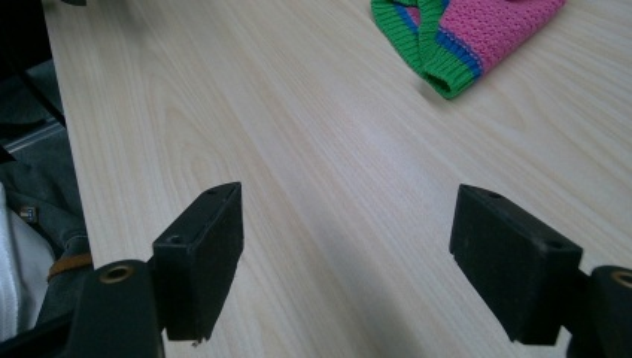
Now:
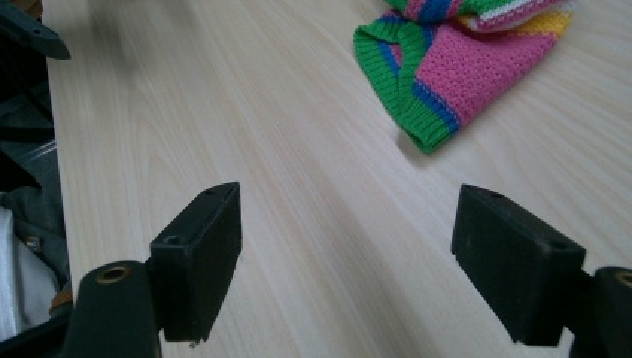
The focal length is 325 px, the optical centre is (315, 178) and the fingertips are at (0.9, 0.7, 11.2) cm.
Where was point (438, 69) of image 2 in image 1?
[462, 18]
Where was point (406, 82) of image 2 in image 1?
[425, 37]
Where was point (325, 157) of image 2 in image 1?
[350, 105]
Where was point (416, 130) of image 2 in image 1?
[442, 74]
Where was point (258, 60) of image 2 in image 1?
[274, 22]
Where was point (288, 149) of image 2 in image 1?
[312, 99]
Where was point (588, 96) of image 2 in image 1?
[596, 49]
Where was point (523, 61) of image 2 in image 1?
[538, 15]
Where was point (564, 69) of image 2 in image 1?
[572, 27]
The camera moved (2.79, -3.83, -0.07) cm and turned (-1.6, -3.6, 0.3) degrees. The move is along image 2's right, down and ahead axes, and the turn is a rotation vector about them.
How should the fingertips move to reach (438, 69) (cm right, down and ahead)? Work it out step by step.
Same point in image 1: (462, 18)
Lens distortion: small
Corrected for the turn = (462, 18) rotated by (1.6, 3.6, -0.3) degrees = (489, 0)
Parallax in y = 0 - 69 = -69 px
Pixels from centre = 0 - 178 = -178 px
Depth = (focal length * move down - pixels from centre * move ahead) / parallax = (325 * (-3.83) - (-178) * (-0.07)) / (-69) = (-1244.75 - 12.46) / (-69) = -1257.21 / (-69) = 18.2 cm
Right of the camera = (x - centre x) * depth / focal length = (438 - 315) * 18.2 / 325 = 6.9 cm
Down from the camera = (y - centre y) * depth / focal length = (69 - 178) * 18.2 / 325 = -6.1 cm
From the fingertips = (right, down, depth) - fingertips = (6.9, -6.1, 18.2) - (0.9, 0.7, 11.2) = (6.0, -6.8, 7.0) cm
Between the fingers? no
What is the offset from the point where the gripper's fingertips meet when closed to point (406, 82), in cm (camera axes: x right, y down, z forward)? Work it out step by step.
Same point in image 1: (425, 37)
Lens distortion: small
Corrected for the turn = (425, 37) rotated by (1.6, 3.6, -0.3) degrees = (449, 22)
Parallax in y = 22 - 82 = -60 px
Pixels from centre = 22 - 178 = -156 px
Depth = (focal length * move down - pixels from centre * move ahead) / parallax = (325 * (-3.83) - (-156) * (-0.07)) / (-60) = (-1244.75 - 10.92) / (-60) = -1255.67 / (-60) = 20.9 cm
Right of the camera = (x - centre x) * depth / focal length = (406 - 315) * 20.9 / 325 = 5.9 cm
Down from the camera = (y - centre y) * depth / focal length = (82 - 178) * 20.9 / 325 = -6.2 cm
From the fingertips = (right, down, depth) - fingertips = (5.9, -6.2, 20.9) - (0.9, 0.7, 11.2) = (5.0, -6.9, 9.7) cm
Between the fingers? no
